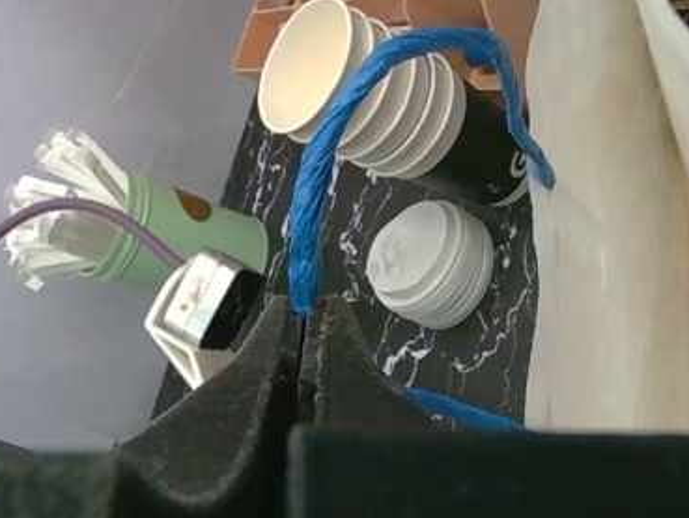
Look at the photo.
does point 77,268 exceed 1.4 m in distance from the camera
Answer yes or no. no
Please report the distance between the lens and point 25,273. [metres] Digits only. 0.73
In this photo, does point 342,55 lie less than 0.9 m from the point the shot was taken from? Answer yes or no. yes
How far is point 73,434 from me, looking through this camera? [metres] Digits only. 0.90
